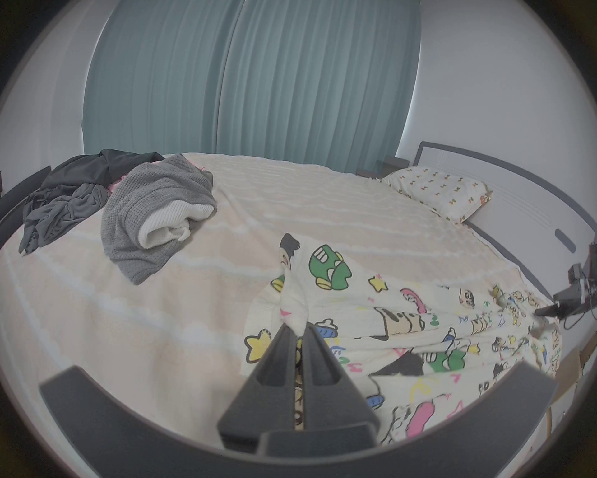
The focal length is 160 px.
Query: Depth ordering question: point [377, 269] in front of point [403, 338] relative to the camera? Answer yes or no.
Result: No
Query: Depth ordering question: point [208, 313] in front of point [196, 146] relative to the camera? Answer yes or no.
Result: Yes
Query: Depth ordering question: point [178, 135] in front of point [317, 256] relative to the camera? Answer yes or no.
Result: No
